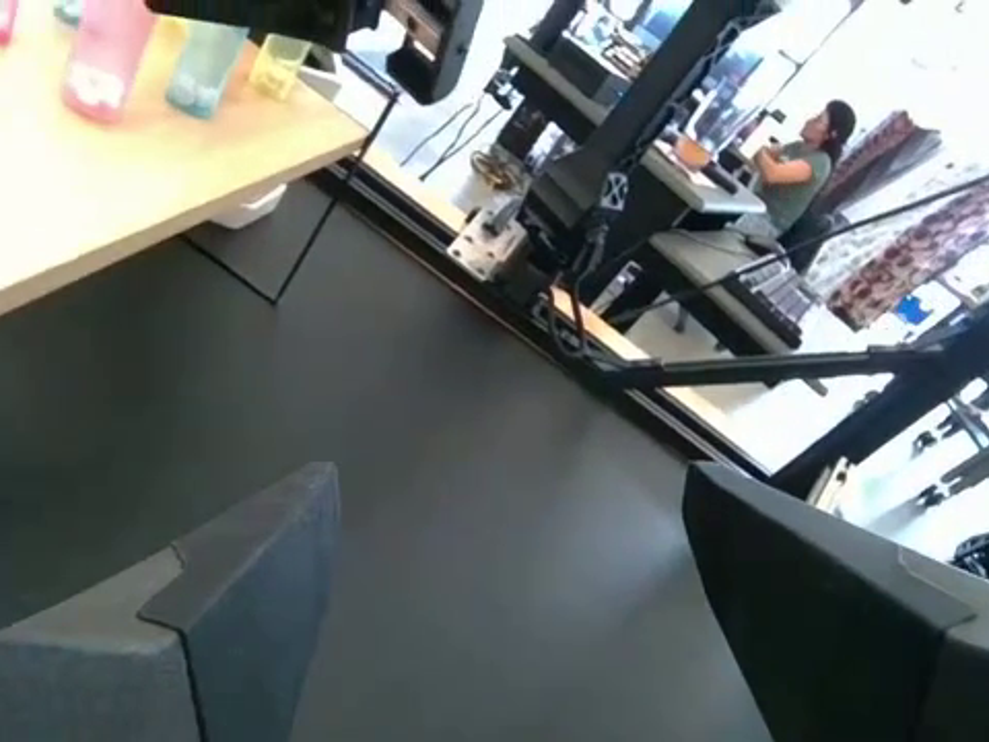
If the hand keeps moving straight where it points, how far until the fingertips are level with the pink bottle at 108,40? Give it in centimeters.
17.2 centimeters.

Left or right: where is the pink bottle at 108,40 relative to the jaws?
Left.

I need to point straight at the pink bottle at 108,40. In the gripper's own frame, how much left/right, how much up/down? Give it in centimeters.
13.5 centimeters left and 8.9 centimeters up.

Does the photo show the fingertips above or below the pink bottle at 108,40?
Below.

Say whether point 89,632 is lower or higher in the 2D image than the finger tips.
Lower.

